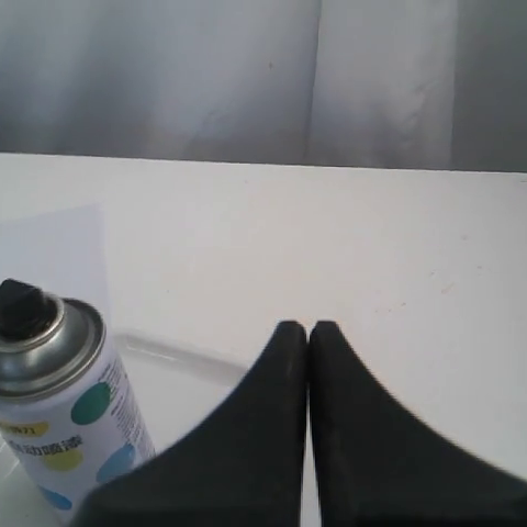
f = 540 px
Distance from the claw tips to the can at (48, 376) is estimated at fifteen centimetres.
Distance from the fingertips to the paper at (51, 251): forty-four centimetres.
